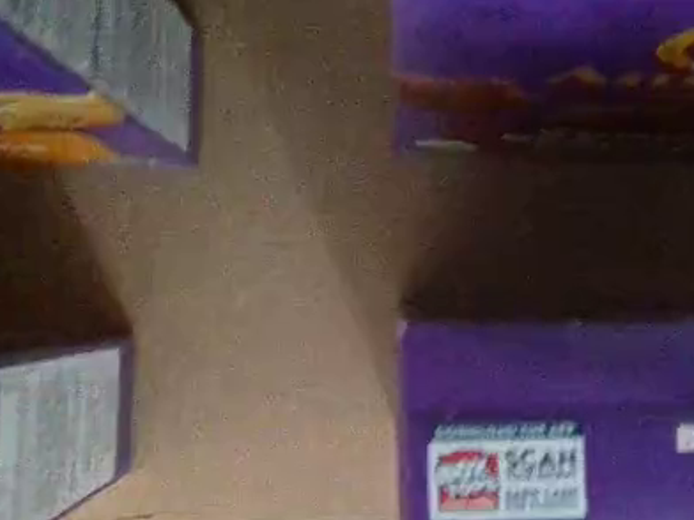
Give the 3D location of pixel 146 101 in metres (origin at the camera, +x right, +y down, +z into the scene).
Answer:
(-0.054, -0.043, 0.297)

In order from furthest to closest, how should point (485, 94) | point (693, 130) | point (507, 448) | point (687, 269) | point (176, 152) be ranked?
point (687, 269)
point (176, 152)
point (693, 130)
point (485, 94)
point (507, 448)

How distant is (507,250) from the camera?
373mm

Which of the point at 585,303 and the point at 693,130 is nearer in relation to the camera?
the point at 693,130

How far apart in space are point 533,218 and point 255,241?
3.86 inches

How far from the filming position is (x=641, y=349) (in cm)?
16.7

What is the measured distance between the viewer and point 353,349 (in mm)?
373

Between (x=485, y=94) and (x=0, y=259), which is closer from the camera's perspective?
(x=485, y=94)

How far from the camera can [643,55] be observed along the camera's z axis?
0.687 feet

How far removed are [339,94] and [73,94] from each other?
0.143 metres

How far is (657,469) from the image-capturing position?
0.165 metres

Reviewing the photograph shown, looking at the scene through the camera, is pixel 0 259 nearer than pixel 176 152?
No

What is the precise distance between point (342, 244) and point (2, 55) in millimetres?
178

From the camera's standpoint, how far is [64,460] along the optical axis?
300 mm

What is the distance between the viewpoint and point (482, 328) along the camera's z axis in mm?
170

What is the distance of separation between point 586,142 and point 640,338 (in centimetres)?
15.7

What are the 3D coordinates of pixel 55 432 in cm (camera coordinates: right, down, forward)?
(-7.6, 4.5, 29.0)

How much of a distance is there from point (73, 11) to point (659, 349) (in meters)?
0.143

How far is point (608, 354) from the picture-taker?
0.167 m

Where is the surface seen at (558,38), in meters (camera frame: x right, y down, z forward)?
(0.041, -0.043, 0.202)

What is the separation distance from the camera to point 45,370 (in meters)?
0.280

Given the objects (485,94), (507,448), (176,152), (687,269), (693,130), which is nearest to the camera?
(507,448)
